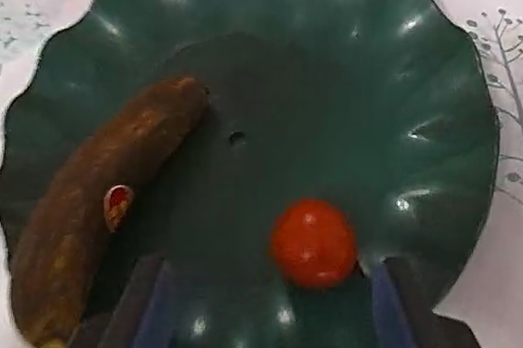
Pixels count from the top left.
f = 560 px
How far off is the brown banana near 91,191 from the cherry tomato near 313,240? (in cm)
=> My estimate is 9.5 centimetres.
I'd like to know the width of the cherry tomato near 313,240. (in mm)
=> About 34 millimetres across.
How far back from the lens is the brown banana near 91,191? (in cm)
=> Approximately 22.6 centimetres.
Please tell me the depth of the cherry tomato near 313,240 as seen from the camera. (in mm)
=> It's 212 millimetres away.
